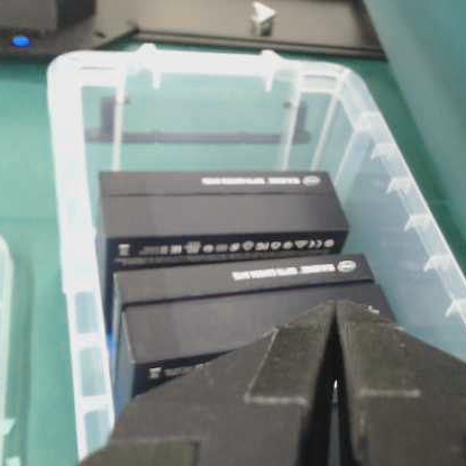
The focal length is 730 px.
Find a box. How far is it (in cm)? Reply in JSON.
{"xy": [167, 337], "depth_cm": 36.1}
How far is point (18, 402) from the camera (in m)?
0.441
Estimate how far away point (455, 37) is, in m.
0.731
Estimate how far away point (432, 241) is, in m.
0.397
